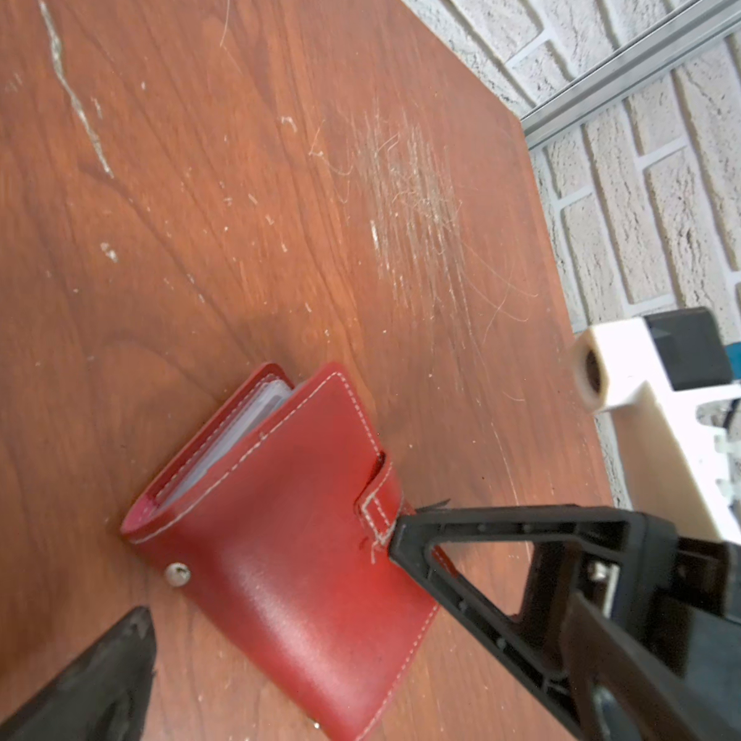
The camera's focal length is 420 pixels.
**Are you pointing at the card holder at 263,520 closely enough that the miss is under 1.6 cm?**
No.

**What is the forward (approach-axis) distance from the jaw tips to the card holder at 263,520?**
Roughly 3.2 cm.

